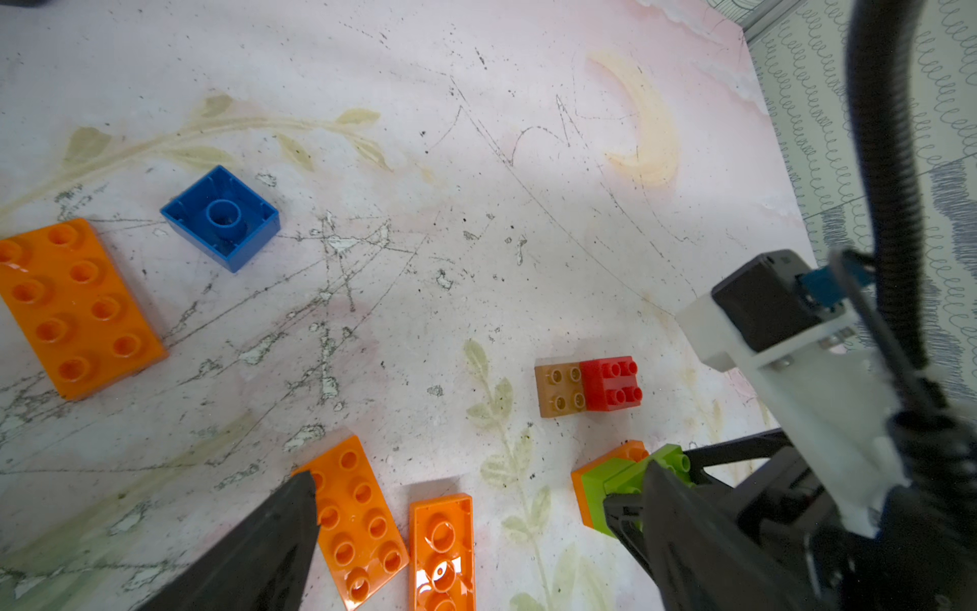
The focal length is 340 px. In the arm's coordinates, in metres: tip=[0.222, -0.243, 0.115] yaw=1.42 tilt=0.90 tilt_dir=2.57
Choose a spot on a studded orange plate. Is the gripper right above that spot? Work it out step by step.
Studded orange plate: pixel (93, 340)
Where the gripper would land: (394, 458)
Gap right in the image ≈ -0.123 m
Gap up in the image ≈ 0.046 m
Image right, in the arm's axes = (cos(yaw), sin(yaw)) = (cos(1.42), sin(1.42)) = (0.150, 0.989)
Image up, in the arm's axes = (-sin(yaw), cos(yaw)) = (-0.989, 0.150)
Move = gap right * image right + gap up * image up = -0.123 * (0.150, 0.989) + 0.046 * (-0.989, 0.150) = (-0.064, -0.115) m
Target = tip + move = (0.222, -0.243) + (-0.064, -0.115) = (0.158, -0.358) m
Length of the move = sqrt((-0.064)^2 + (-0.115)^2) = 0.132 m
Lined up (within 0.02 m)? 0.132 >= 0.02, so no
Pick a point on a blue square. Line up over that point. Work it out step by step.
Blue square: pixel (219, 213)
Where the gripper would land: (394, 458)
Gap right in the image ≈ -0.094 m
Gap up in the image ≈ 0.104 m
Image right, in the arm's axes = (cos(yaw), sin(yaw)) = (cos(1.42), sin(1.42)) = (0.150, 0.989)
Image up, in the arm's axes = (-sin(yaw), cos(yaw)) = (-0.989, 0.150)
Move = gap right * image right + gap up * image up = -0.094 * (0.150, 0.989) + 0.104 * (-0.989, 0.150) = (-0.117, -0.077) m
Target = tip + move = (0.222, -0.243) + (-0.117, -0.077) = (0.105, -0.320) m
Length of the move = sqrt((-0.117)^2 + (-0.077)^2) = 0.140 m
Already lined up (within 0.02 m)? 0.140 >= 0.02, so no
